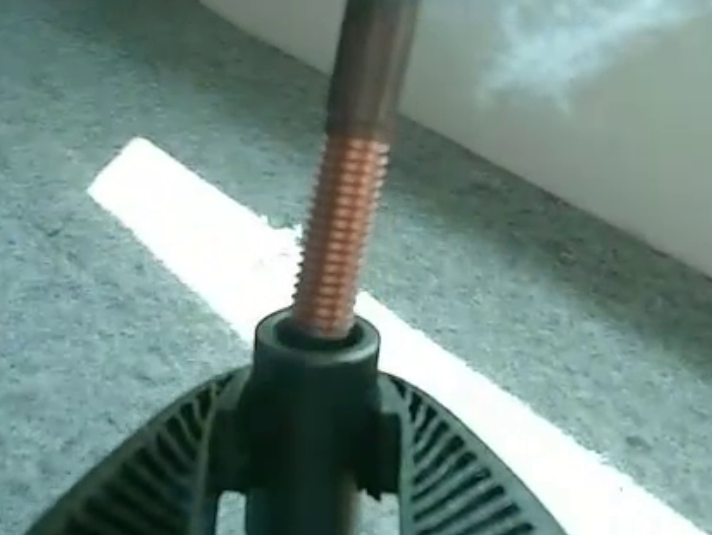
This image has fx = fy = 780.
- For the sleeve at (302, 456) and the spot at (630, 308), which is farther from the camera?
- I think the spot at (630, 308).
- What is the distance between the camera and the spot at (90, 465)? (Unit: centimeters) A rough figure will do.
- Looks like 26 centimeters.
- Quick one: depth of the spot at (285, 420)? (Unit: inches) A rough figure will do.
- About 4 inches from the camera.
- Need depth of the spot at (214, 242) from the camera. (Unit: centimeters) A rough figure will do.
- Around 38 centimeters.
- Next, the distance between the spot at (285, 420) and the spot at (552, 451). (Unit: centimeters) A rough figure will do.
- Estimated: 22 centimeters.
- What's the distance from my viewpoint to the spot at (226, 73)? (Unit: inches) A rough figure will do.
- Approximately 22 inches.
